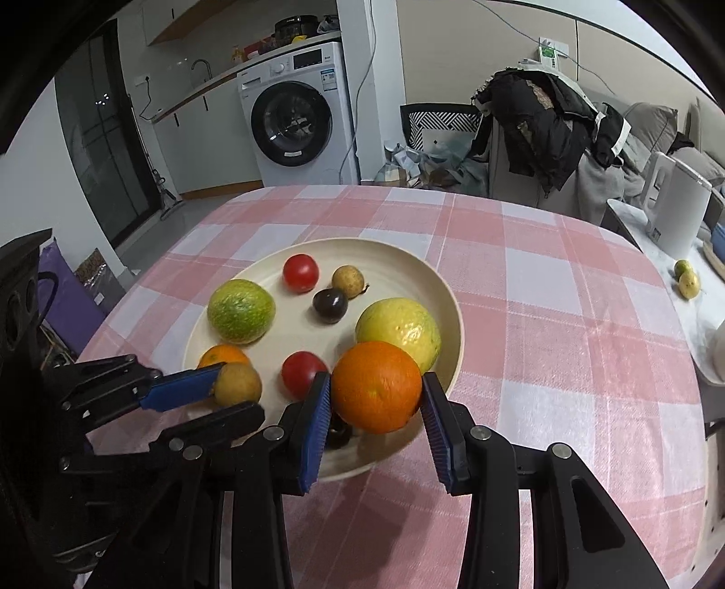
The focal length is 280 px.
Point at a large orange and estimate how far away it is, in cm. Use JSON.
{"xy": [376, 379], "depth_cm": 10.7}
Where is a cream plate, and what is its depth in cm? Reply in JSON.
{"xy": [393, 272], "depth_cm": 22.3}
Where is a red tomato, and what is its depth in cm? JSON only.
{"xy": [300, 367], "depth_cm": 15.3}
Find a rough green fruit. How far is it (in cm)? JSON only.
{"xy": [240, 311], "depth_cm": 17.2}
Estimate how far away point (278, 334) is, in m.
0.204
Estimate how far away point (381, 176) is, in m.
1.183
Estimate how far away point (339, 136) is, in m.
1.102
